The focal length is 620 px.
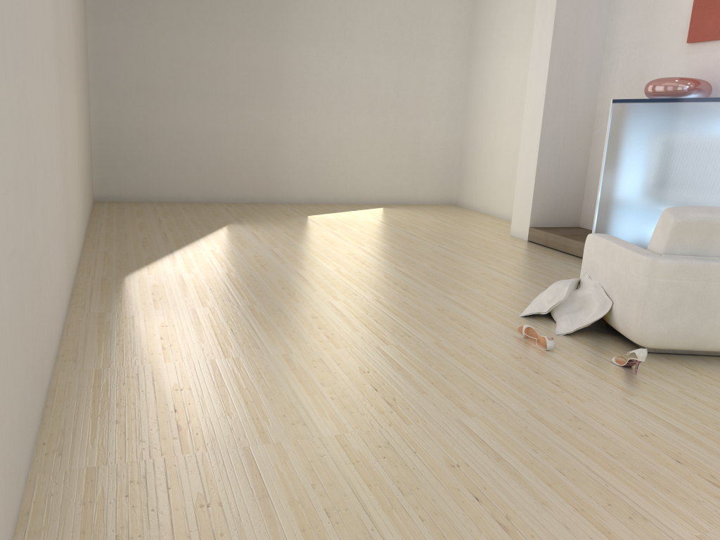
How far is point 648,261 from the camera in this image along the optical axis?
11.3 ft

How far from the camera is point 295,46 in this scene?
8.65 meters

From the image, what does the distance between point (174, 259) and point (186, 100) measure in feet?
12.5

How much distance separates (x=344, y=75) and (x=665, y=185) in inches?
200

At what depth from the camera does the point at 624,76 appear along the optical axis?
21.7ft

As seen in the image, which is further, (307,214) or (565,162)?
(307,214)

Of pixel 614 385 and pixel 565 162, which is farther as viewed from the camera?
pixel 565 162

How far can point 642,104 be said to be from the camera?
555 centimetres

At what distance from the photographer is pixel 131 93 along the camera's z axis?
8051mm

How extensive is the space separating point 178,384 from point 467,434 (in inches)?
51.5

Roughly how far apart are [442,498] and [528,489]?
32cm

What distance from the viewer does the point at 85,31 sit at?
723 centimetres

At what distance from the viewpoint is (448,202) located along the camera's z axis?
10076mm

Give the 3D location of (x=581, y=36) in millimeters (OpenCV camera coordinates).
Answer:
(2391, -2528, 6741)

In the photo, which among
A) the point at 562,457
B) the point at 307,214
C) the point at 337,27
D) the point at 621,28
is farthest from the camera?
the point at 337,27

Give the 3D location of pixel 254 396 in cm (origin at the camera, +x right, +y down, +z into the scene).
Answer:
(-46, 56, 276)

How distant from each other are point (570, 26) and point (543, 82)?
634 mm

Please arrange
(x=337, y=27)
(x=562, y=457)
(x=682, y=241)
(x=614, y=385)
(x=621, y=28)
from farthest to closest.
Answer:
(x=337, y=27) > (x=621, y=28) > (x=682, y=241) > (x=614, y=385) > (x=562, y=457)

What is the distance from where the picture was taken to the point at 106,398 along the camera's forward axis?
2.66 m

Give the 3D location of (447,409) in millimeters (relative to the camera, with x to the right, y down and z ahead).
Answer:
(385, 614, 2744)

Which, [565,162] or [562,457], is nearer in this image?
[562,457]

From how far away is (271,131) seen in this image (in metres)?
8.80

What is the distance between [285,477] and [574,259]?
4798 mm
